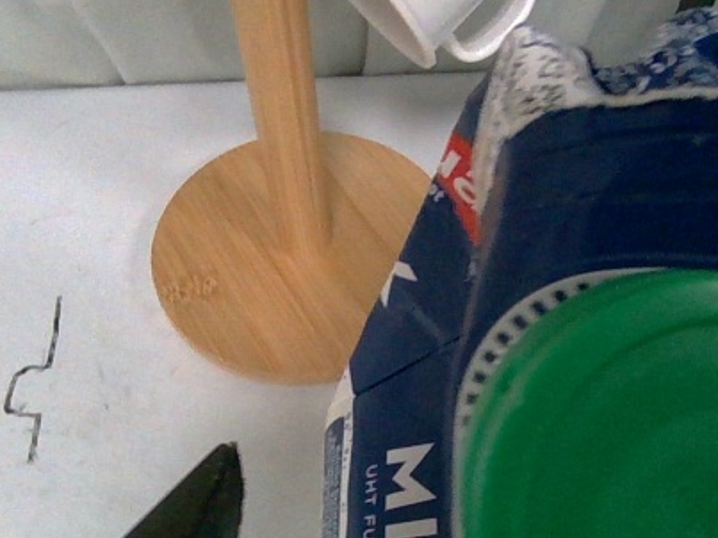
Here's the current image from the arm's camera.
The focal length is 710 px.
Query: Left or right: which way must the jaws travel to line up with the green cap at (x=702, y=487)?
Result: right
